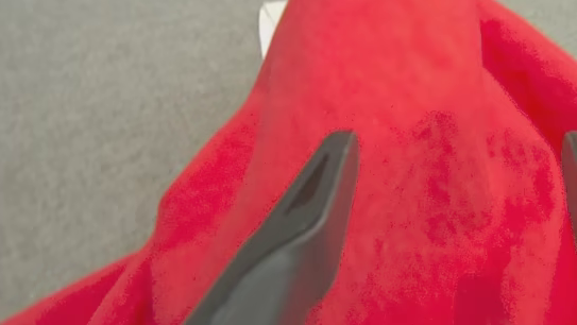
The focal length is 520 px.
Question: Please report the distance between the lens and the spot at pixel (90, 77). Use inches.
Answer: about 9 in

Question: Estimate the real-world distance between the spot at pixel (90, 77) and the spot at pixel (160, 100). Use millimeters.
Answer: about 28 mm

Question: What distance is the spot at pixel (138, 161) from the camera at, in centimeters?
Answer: about 19 cm

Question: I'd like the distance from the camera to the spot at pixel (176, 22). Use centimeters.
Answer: about 25 cm

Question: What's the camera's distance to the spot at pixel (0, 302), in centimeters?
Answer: about 16 cm

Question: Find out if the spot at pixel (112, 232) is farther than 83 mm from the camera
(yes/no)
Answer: yes

